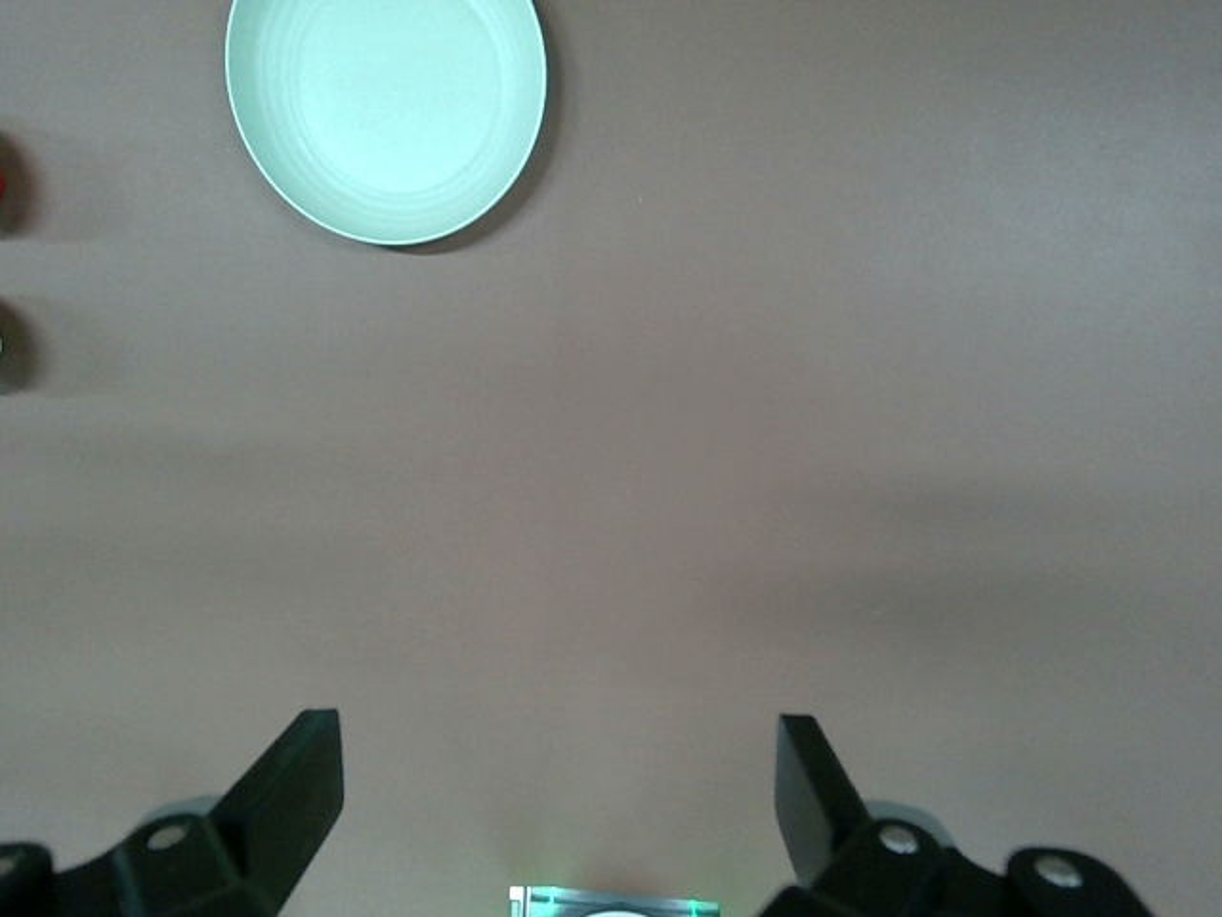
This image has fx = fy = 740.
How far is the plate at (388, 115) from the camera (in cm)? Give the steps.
Physical span ≈ 21.7 cm
Edge pixels: (237, 122), (541, 122)
Apparent span = 541 - 237 = 304 px
Depth = focal length × physical span / apparent span = 740 × 21.7 / 304 = 52.8 cm
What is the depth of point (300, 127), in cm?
53.8
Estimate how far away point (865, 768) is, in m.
0.623
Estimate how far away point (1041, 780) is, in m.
0.617
